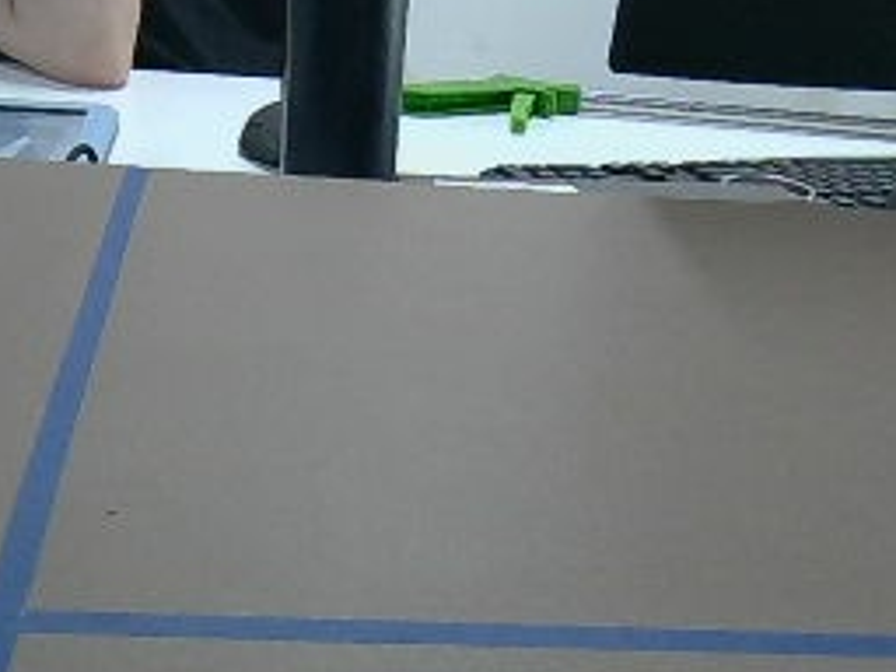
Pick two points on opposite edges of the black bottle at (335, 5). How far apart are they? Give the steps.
Real size ~ 6.7 cm
Opposite edges: (287, 3), (402, 10)
Size in pixels = sqrt((402 - 287)**2 + (10 - 3)**2) = 115 px
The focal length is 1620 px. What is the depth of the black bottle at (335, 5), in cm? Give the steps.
Distance from the camera = focal length * real size / size in pixels = 1620 * 6.7 / 115 = 94.4 cm
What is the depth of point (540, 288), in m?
0.622
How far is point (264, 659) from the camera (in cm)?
37.0
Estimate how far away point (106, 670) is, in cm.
36.1
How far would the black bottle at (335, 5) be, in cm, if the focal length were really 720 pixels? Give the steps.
Distance from the camera = focal length * real size / size in pixels = 720 * 6.7 / 115 = 41.9 cm
